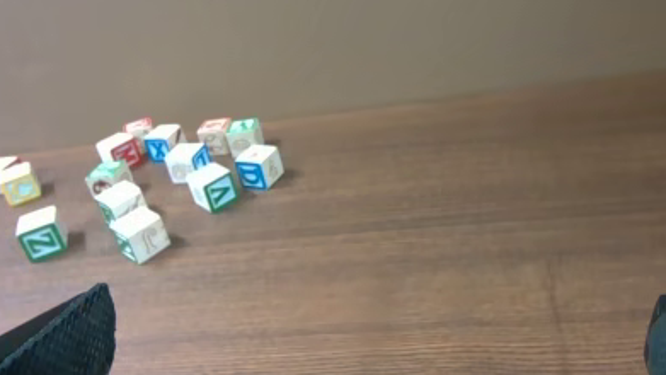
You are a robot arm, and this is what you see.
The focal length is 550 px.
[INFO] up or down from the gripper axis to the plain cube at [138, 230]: down
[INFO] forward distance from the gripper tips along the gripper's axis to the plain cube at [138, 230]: 28 cm
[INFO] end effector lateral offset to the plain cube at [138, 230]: 19 cm to the left
